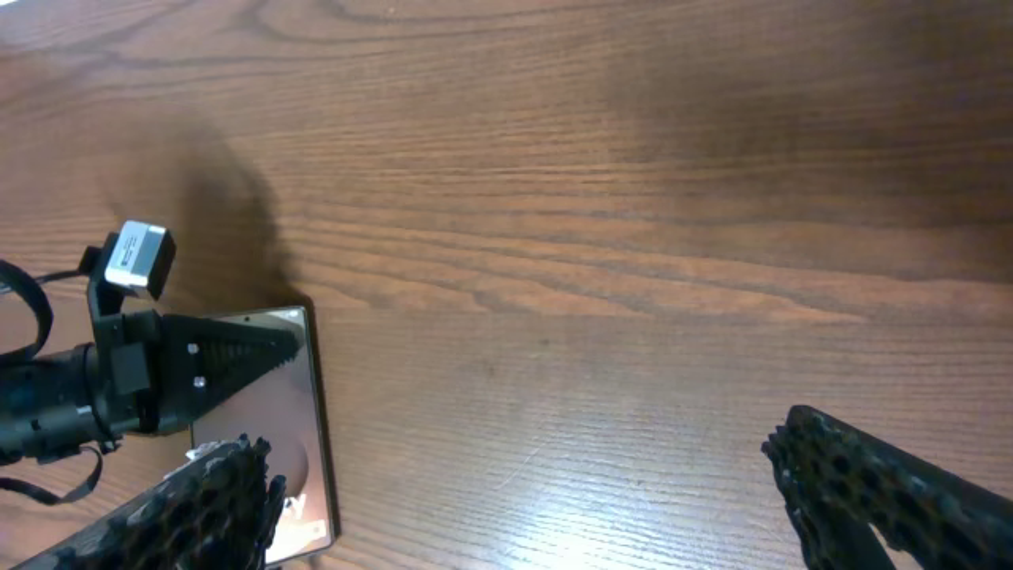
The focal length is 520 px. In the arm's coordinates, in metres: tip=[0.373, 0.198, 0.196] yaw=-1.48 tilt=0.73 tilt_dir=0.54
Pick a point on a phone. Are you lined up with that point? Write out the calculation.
Phone: pixel (273, 410)
Going straight down, the gripper lands at: (636, 422)
Offset right in the image ≈ -0.247 m
Offset up in the image ≈ 0.001 m
Image right, in the arm's axes = (cos(yaw), sin(yaw)) = (cos(-1.48), sin(-1.48)) = (0.091, -0.996)
Image up, in the arm's axes = (-sin(yaw), cos(yaw)) = (0.996, 0.091)
Move = offset right × image right + offset up × image up = -0.247 × (0.091, -0.996) + 0.001 × (0.996, 0.091) = (-0.021, 0.246) m
Goal = tip + move = (0.373, 0.198) + (-0.021, 0.246) = (0.352, 0.444) m
Length of the move = √((-0.021)² + 0.246²) = 0.247 m
Lined up (within 0.02 m)? 0.247 ≥ 0.02, so no
